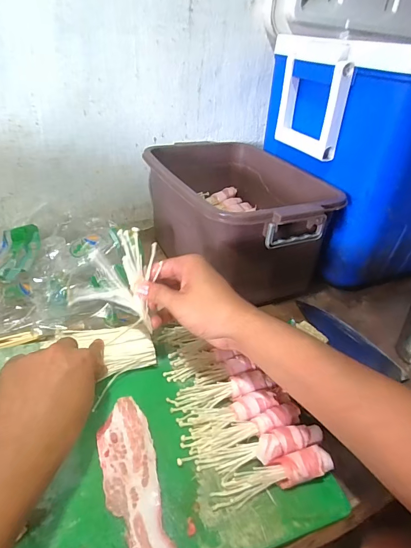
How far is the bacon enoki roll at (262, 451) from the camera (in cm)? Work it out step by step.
Edge pixels: (204, 468), (321, 429)
Actual size ≈ 12.3 cm
Apparent size = √((321 - 204)² + (468 - 429)²) = 123 px
Focal length ≈ 370 px
Distance from the camera = focal length × actual size / apparent size = 370 × 12.3 / 123 = 37.0 cm
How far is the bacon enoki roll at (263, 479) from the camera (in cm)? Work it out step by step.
Edge pixels: (213, 498), (330, 455)
Actual size ≈ 11.9 cm
Apparent size = √((330 - 213)² + (498 - 455)²) = 125 px
Distance from the camera = focal length × actual size / apparent size = 370 × 11.9 / 125 = 35.2 cm
